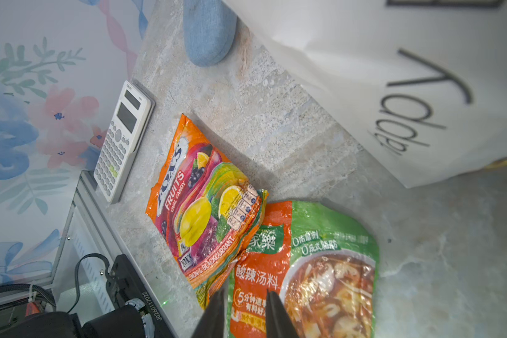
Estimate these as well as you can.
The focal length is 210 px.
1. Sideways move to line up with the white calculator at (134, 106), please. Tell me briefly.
Approximately 16.7 centimetres to the left.
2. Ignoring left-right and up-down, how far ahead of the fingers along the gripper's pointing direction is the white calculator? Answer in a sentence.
That'd be 25.2 centimetres.
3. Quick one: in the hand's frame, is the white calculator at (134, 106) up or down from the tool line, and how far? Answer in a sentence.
It's 4.8 centimetres up.
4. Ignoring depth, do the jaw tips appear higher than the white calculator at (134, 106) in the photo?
No.
